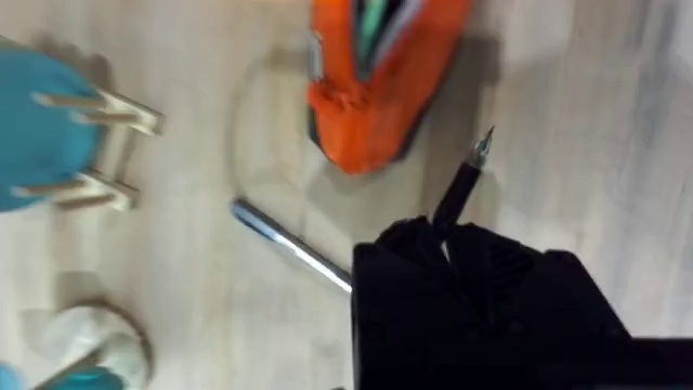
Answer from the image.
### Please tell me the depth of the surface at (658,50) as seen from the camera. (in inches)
10.5

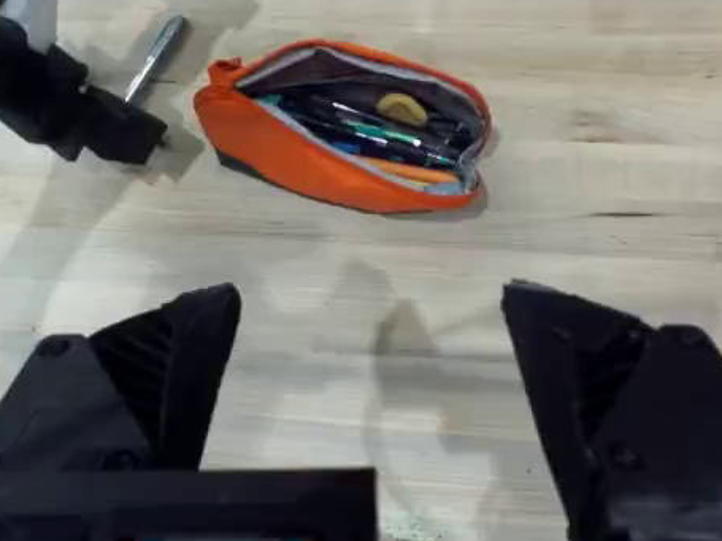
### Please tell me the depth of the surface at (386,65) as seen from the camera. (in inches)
15.5

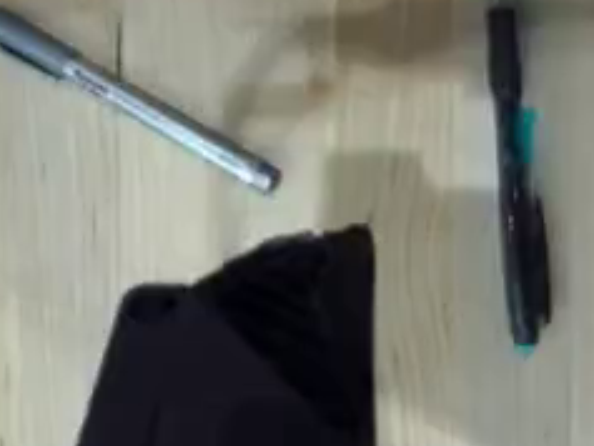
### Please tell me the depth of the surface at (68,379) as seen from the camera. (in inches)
15.6

